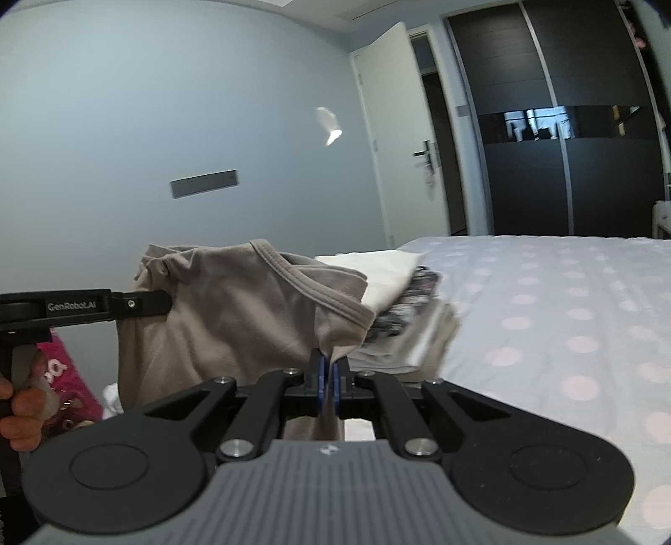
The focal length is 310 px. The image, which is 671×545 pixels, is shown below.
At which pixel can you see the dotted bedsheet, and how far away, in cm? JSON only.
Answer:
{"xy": [545, 319], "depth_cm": 61.6}

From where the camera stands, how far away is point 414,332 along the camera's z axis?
0.567 m

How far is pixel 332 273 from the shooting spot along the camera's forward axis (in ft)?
0.538

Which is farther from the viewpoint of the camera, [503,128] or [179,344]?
[503,128]

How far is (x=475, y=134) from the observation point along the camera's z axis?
2092 mm

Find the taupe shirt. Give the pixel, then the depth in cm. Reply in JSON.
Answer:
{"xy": [227, 323], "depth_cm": 16.7}

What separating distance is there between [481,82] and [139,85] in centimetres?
238.9

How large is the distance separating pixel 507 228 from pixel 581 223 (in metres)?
0.636

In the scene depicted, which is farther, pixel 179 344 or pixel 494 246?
pixel 494 246

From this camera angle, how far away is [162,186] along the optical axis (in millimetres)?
1412

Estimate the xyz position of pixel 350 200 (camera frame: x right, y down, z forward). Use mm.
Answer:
(175, -652, 2426)

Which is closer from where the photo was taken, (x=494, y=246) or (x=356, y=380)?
(x=356, y=380)

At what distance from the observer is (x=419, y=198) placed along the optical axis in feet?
7.667

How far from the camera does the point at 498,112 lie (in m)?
1.925

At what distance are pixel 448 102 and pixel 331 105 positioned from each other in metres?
0.953

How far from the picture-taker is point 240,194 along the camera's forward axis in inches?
68.62

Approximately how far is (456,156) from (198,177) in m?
1.903

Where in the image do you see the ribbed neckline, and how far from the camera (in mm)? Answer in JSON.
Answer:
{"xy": [310, 285], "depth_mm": 154}

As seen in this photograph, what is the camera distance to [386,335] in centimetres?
48.4

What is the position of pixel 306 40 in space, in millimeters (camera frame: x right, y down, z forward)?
(-181, -1987, 2013)
